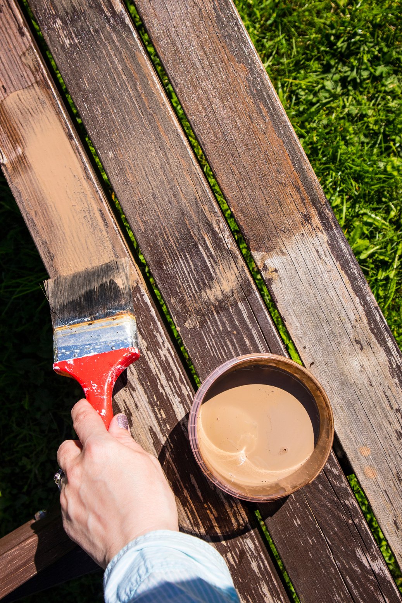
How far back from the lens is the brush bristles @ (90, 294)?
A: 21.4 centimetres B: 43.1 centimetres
B
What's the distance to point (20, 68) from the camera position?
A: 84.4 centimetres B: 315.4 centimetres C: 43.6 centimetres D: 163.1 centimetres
C
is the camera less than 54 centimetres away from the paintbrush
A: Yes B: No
A
